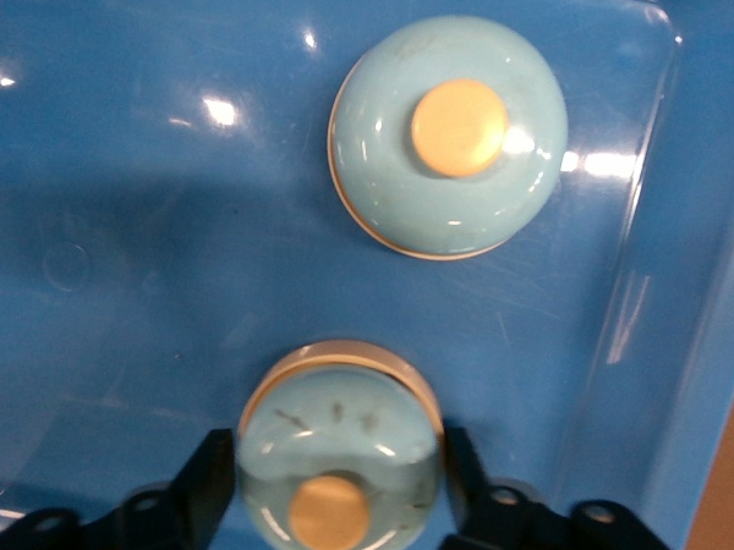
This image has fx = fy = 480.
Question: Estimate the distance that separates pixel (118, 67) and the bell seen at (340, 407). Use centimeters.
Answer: 12.1 cm

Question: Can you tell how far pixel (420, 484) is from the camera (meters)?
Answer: 0.124 m

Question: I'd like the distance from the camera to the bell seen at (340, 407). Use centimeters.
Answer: 12.4 cm

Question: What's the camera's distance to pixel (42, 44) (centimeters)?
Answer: 14.3 cm

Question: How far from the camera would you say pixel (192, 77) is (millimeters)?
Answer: 142 mm

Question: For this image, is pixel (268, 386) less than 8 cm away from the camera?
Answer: No

